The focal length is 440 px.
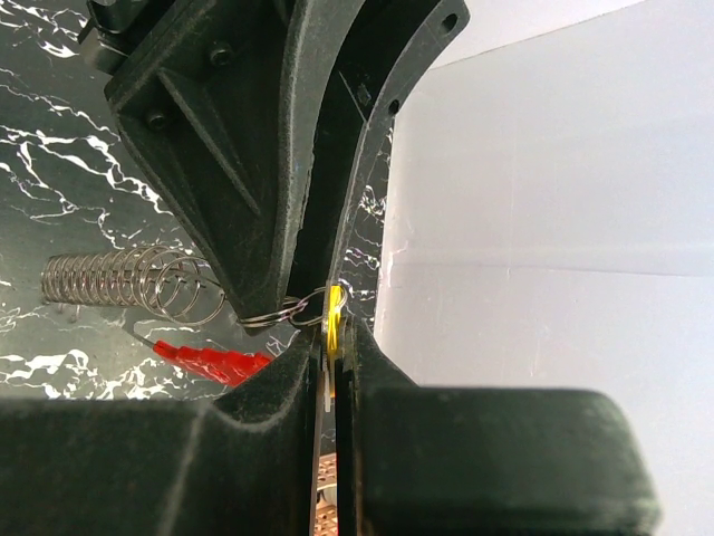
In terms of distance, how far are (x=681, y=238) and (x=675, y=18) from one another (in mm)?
336

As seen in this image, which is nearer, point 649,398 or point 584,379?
point 649,398

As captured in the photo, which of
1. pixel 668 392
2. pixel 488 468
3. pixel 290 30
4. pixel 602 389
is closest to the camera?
pixel 488 468

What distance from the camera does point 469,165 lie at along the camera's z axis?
80.4cm

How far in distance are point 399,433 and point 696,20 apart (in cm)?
86.1

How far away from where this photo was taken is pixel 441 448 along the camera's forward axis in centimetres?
3.3

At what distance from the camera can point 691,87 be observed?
623mm

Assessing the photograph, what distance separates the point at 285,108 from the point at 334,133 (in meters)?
0.035

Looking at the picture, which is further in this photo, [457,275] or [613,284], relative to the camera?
[457,275]

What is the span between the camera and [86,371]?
43.4 centimetres

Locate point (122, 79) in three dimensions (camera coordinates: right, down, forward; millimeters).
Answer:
(-69, -56, 127)

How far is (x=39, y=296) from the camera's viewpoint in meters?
0.402

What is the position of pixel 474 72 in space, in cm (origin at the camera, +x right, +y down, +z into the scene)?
(22.2, -38.0, 83.0)

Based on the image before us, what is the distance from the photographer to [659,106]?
642 millimetres

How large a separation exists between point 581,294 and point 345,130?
2.055 ft

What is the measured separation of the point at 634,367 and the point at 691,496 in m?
0.163

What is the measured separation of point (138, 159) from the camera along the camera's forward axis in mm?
130

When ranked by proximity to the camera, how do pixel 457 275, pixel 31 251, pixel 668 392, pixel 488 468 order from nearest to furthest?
pixel 488 468
pixel 31 251
pixel 668 392
pixel 457 275

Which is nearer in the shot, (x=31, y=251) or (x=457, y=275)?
(x=31, y=251)

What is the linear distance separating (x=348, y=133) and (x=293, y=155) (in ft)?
0.107

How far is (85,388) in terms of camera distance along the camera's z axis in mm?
433

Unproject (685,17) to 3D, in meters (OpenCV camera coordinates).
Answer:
(0.484, -0.376, 0.643)

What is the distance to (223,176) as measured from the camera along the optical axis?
0.434ft
